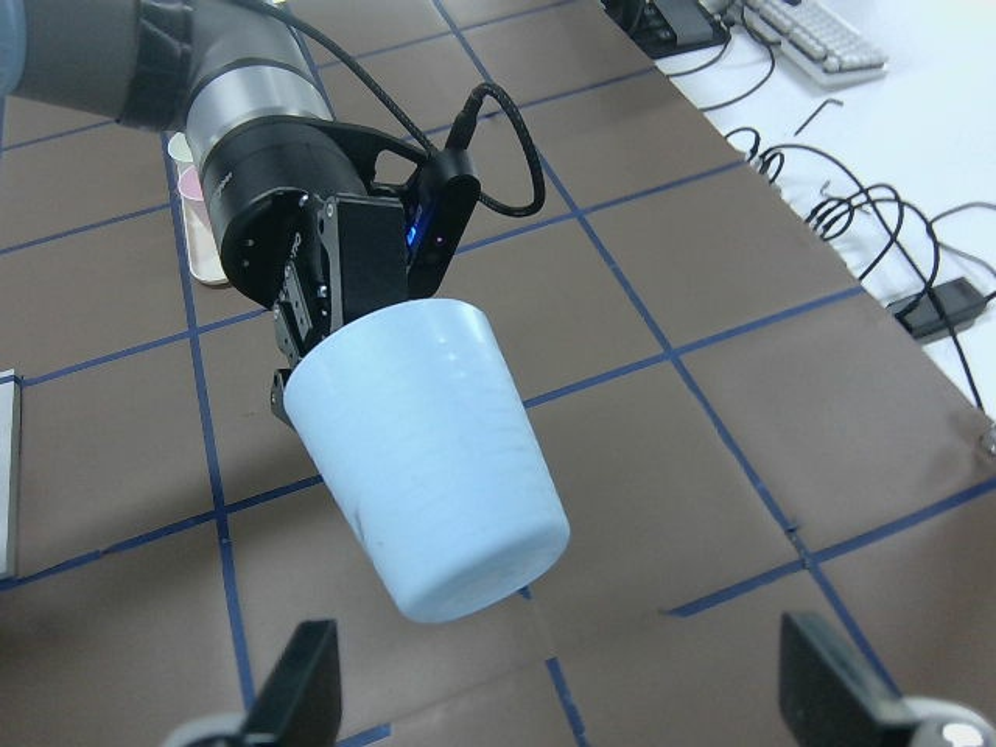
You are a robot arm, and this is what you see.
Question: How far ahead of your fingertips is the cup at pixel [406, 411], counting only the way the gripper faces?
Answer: About 6 cm.

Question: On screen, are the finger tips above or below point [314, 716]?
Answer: In the image, the finger tips are above point [314, 716].

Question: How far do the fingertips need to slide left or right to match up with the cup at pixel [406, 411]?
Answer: About 4 cm left.

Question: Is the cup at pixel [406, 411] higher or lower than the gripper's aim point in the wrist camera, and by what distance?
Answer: Shift 4 cm up to line up.

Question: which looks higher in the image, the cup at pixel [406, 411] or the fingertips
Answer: The cup at pixel [406, 411] is higher in the image.

